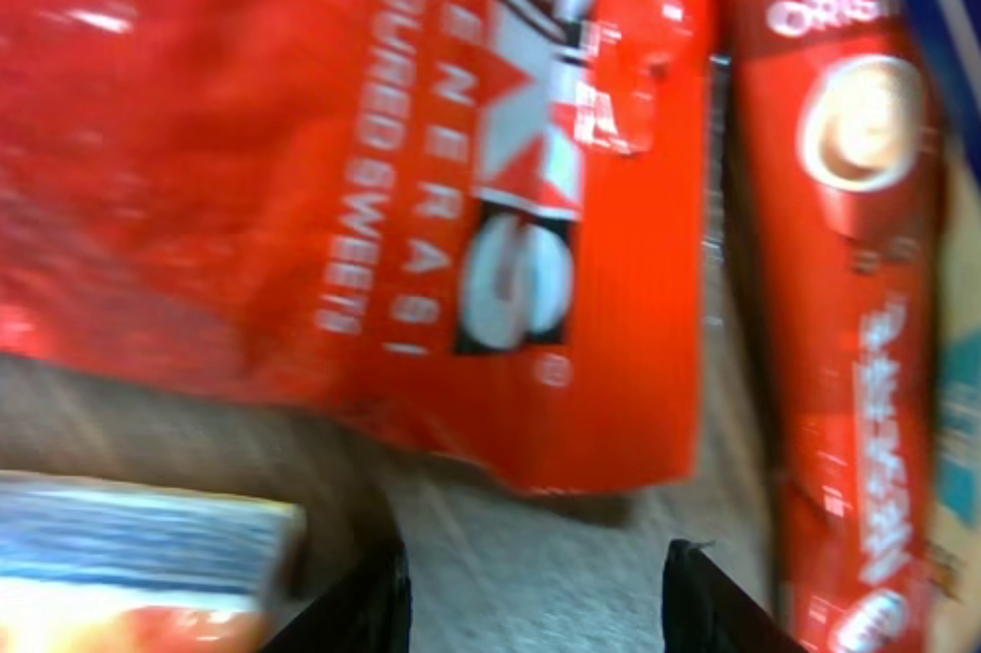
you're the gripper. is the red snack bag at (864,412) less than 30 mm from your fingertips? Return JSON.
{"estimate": false}
